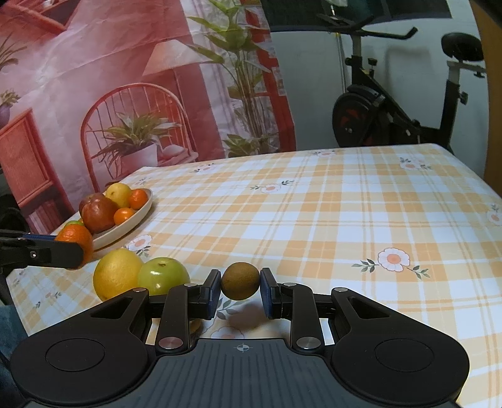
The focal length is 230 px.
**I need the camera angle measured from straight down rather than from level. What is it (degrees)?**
63 degrees.

